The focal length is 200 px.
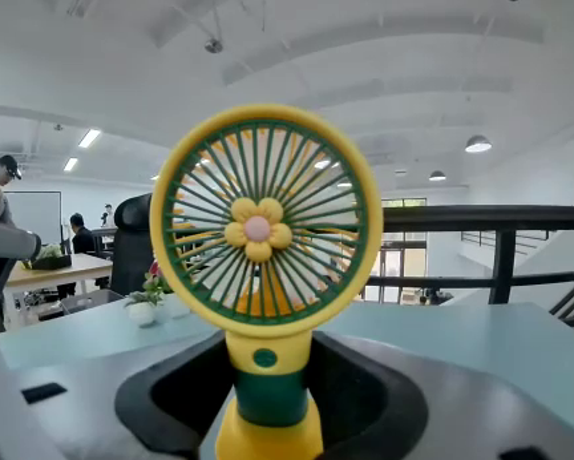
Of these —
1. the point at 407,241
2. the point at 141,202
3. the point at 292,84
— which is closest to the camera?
the point at 141,202

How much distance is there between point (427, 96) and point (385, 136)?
1.57 m

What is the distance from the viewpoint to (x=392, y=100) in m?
3.48

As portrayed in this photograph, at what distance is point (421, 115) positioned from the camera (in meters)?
3.75

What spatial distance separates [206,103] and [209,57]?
0.86 metres

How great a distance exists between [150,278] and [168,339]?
0.15 meters

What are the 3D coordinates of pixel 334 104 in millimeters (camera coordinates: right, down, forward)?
(1026, -2659, 3815)

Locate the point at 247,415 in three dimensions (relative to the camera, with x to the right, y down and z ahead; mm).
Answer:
(-20, 104, 87)

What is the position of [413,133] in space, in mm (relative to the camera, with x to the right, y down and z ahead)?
(3274, -2452, 4422)

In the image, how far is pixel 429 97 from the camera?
3208 millimetres

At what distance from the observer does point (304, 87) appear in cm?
334.7

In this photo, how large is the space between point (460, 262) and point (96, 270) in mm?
7683

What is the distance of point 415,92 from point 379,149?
2.20 metres

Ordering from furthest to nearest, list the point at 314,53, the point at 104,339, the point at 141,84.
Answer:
the point at 314,53 → the point at 141,84 → the point at 104,339

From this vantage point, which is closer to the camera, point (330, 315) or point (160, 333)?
point (330, 315)

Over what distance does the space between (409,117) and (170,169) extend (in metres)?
5.44

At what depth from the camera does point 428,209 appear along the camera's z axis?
0.54 metres

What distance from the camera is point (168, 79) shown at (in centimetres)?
234.6

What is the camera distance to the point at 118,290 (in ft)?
2.58

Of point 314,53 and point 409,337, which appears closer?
point 409,337

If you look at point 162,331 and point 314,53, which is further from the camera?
point 314,53

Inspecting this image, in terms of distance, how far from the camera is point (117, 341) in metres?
0.30

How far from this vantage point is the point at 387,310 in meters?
0.47
